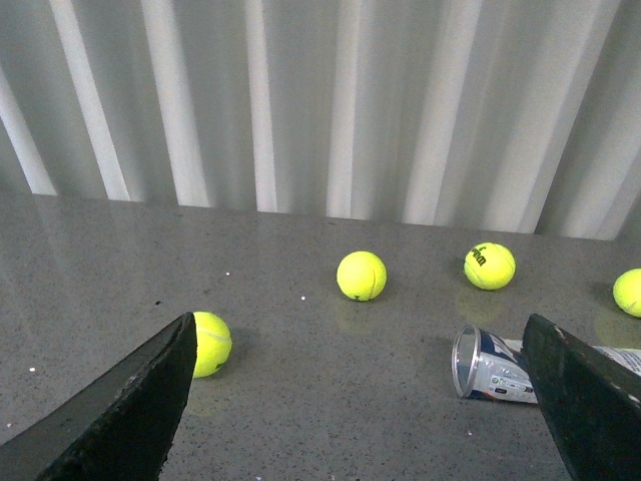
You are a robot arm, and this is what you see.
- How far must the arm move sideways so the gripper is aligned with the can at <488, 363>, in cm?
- Probably 16 cm to the right.
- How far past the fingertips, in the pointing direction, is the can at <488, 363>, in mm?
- That'd be 201 mm.
